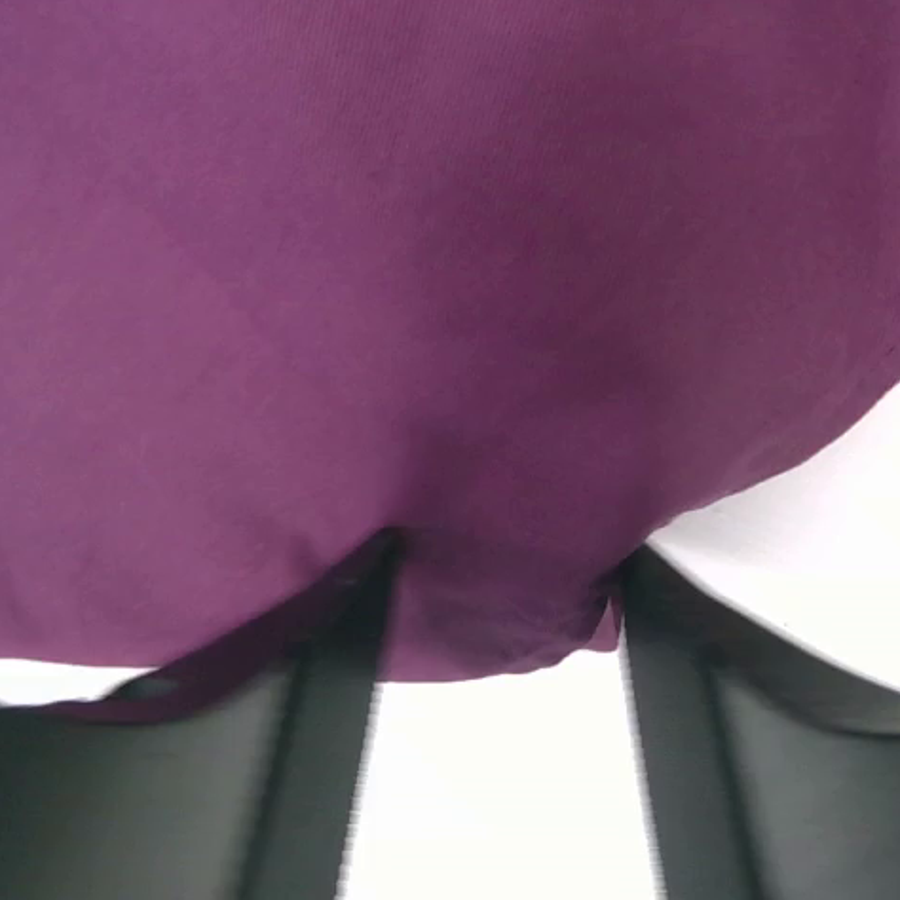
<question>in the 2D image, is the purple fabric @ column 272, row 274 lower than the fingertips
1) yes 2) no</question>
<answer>2)</answer>
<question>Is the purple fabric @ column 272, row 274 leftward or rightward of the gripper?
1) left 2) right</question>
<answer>1)</answer>
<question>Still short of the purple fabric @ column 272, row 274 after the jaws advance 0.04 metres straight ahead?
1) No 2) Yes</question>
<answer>1)</answer>
